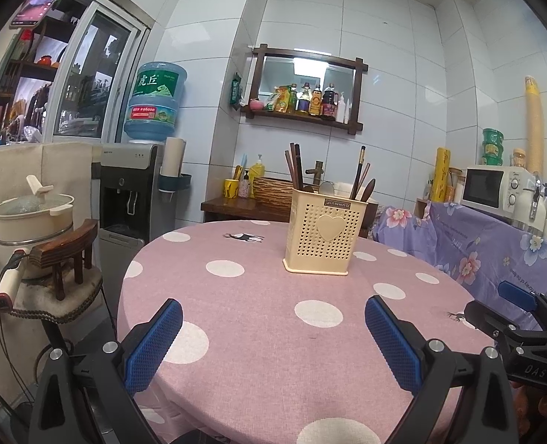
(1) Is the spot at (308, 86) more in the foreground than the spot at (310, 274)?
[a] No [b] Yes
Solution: a
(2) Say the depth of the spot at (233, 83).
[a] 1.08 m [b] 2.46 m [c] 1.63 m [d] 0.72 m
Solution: a
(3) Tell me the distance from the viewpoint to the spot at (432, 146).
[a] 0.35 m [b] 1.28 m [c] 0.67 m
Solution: b
